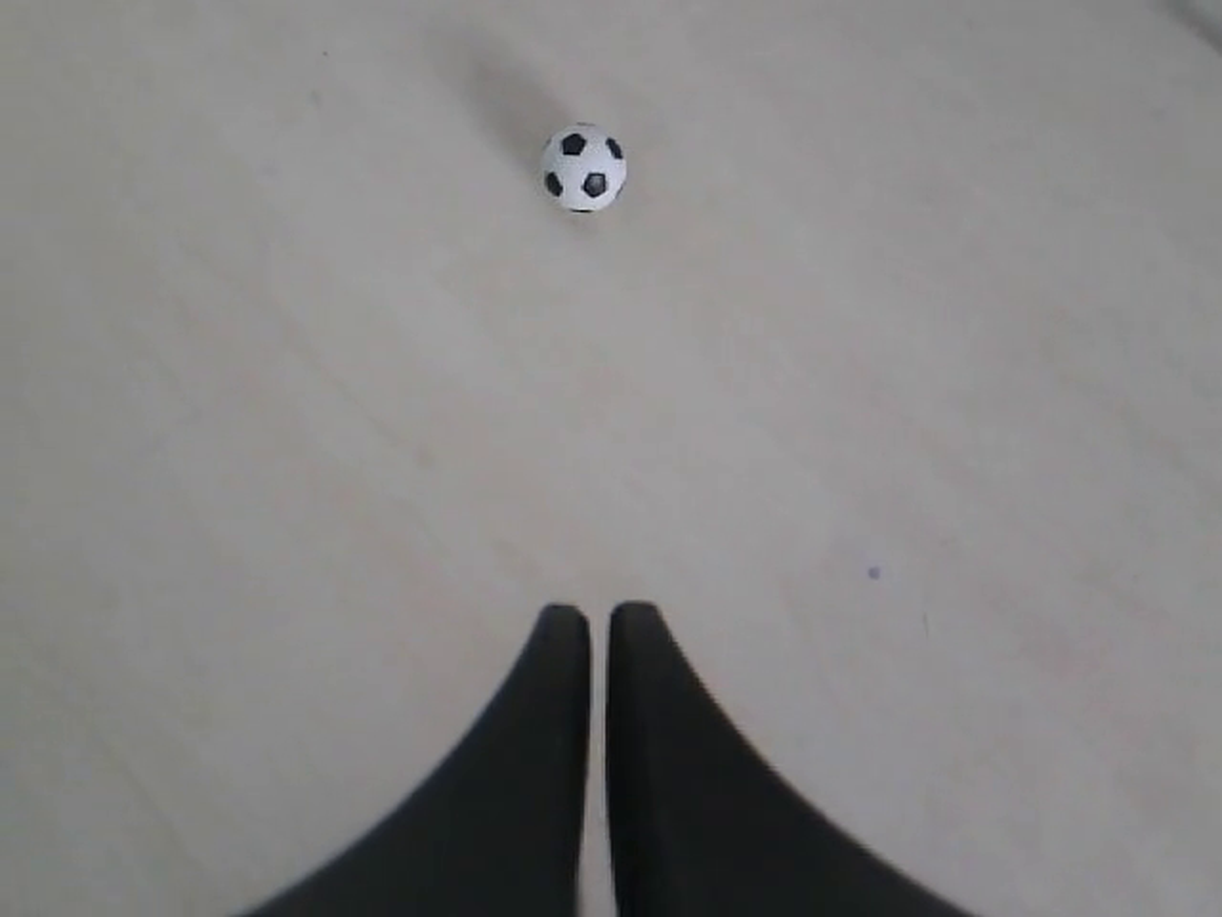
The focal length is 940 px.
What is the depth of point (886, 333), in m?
0.376
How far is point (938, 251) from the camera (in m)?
0.383
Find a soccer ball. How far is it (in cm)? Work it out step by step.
Position in the image: (583, 157)
Edges: (583, 125), (583, 213)
Apparent size = 213 - 125 = 88 px
Physical size ≈ 3.4 cm
Depth = focal length · physical size / apparent size = 940 · 3.4 / 88 = 36.3 cm
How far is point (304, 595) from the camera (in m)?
0.374
